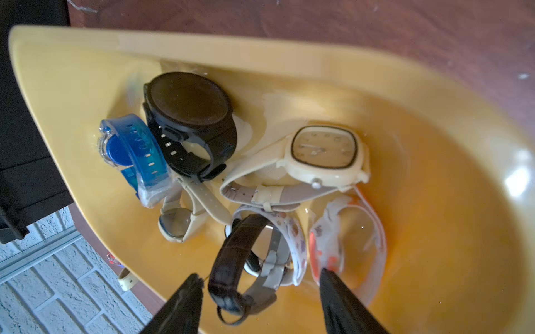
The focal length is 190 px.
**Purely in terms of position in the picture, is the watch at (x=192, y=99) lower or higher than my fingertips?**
higher

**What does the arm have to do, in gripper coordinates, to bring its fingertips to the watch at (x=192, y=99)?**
4.3 cm to the left; 7.3 cm up; 5.5 cm forward

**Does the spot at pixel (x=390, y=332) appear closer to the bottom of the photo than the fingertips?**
yes

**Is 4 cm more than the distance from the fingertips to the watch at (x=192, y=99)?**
no

